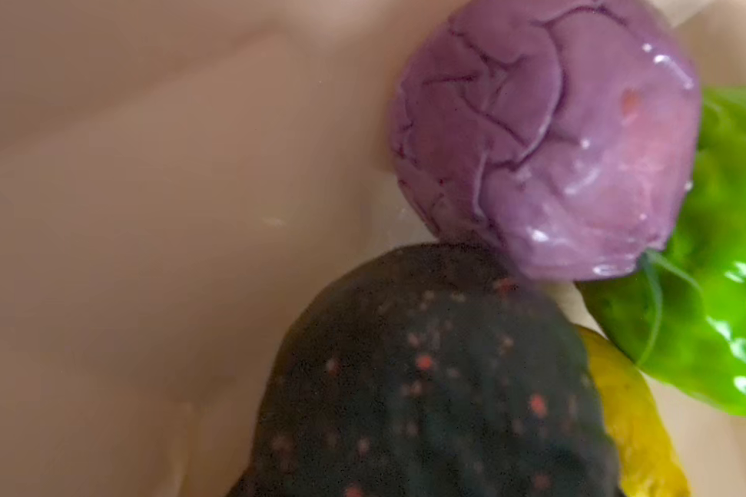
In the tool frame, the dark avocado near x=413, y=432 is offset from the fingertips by 0 millimetres to the left, 35 millimetres up and 18 millimetres back.
